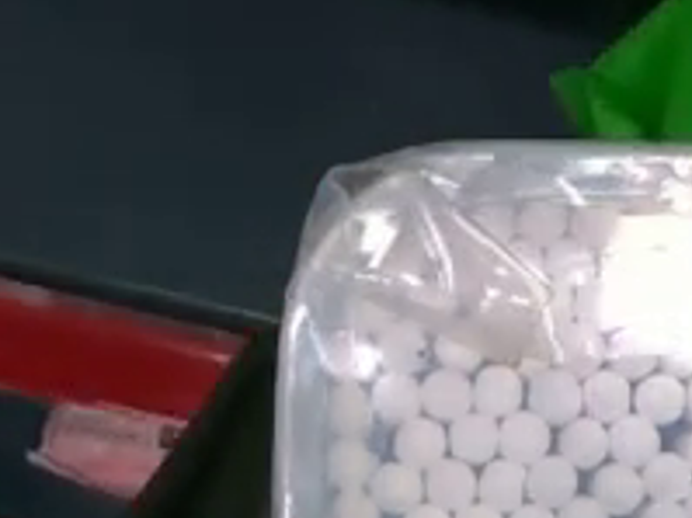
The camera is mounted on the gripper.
Between the point at (x=318, y=332) and the point at (x=262, y=272), what's the distance?
a) 0.130 m
b) 0.560 m
c) 0.270 m
c
Between the point at (x=311, y=102) and the point at (x=88, y=213), what's the distance?
a) 0.081 m
b) 0.154 m
a
Between the point at (x=92, y=314) and the point at (x=172, y=241), what's the distance?
a) 0.070 m
b) 0.007 m
c) 0.033 m
d) 0.016 m
c
Depth order question: does the point at (x=318, y=332) come after the point at (x=88, y=213) going away from the camera?
a) Yes
b) No
b
